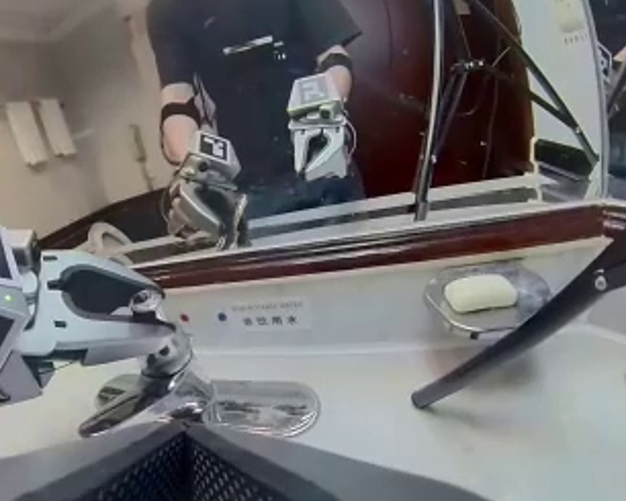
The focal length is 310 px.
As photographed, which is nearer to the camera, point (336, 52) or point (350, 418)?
point (350, 418)

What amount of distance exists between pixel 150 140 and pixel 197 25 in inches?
45.91

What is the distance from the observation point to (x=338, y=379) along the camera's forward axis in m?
0.318

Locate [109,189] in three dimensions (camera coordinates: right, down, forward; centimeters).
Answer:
(-130.9, -43.8, 171.1)

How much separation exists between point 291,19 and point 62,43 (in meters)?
1.740

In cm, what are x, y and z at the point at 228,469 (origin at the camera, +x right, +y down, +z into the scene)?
(-2.1, 6.7, 7.9)

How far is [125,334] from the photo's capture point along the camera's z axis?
178mm

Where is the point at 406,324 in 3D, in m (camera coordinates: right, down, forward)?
(0.100, 0.076, 0.338)

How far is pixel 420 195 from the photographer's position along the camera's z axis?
431 millimetres

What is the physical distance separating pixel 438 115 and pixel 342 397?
385 mm

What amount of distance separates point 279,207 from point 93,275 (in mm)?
709

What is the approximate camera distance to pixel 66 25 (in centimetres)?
126.6

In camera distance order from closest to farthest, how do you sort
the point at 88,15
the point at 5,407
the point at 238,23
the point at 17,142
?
the point at 5,407 → the point at 238,23 → the point at 17,142 → the point at 88,15

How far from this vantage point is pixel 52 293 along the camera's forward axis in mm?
155

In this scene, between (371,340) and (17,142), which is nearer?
(371,340)

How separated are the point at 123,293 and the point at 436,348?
1.065ft

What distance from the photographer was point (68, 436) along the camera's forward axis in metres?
0.239

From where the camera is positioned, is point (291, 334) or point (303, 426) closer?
point (303, 426)

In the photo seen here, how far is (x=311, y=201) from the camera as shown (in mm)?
889

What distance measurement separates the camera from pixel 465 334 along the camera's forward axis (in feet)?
0.823

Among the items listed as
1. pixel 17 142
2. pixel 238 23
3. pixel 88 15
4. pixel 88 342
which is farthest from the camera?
pixel 88 15

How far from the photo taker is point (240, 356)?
0.363 meters

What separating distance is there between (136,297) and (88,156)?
1.942 metres
